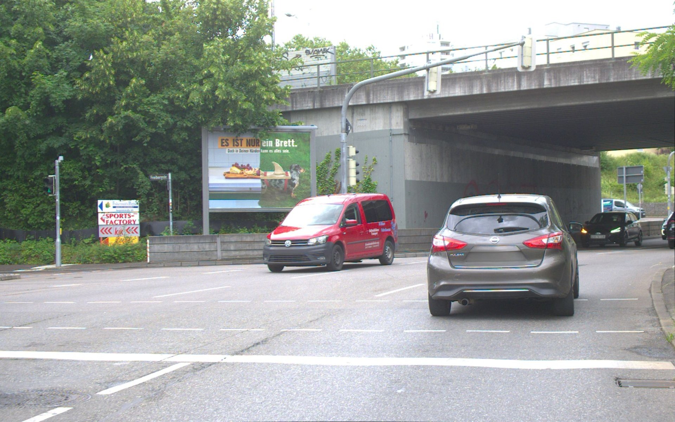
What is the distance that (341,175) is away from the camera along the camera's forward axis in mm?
45631

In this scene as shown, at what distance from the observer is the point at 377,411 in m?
8.40

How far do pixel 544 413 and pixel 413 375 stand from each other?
188cm

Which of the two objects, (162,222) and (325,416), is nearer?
(325,416)

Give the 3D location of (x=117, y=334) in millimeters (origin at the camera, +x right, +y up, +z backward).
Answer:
(-2434, -1420, -13483)

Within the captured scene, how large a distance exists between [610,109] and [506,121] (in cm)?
495

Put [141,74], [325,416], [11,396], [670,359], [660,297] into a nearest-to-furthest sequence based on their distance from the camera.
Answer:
[325,416], [11,396], [670,359], [660,297], [141,74]

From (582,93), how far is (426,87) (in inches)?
223

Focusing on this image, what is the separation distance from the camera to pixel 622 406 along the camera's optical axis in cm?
855

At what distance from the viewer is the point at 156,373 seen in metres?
10.2

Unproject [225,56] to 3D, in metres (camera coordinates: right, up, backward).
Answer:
(-3.48, 4.77, -38.41)

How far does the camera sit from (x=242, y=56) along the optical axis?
4073cm

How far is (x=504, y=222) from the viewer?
14056 millimetres

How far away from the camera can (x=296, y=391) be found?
925 cm

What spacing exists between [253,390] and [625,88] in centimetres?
3367

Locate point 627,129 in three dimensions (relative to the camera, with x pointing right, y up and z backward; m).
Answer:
(12.67, 3.31, -52.21)

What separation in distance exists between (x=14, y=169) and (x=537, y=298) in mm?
31233

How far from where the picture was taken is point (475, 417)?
26.8 feet

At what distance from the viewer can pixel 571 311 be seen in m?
14.1

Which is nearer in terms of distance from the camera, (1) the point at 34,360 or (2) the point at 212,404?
(2) the point at 212,404

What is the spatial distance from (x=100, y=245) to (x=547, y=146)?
984 inches

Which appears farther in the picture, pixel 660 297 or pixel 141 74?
pixel 141 74

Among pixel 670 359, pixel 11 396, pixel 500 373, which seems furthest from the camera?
pixel 670 359
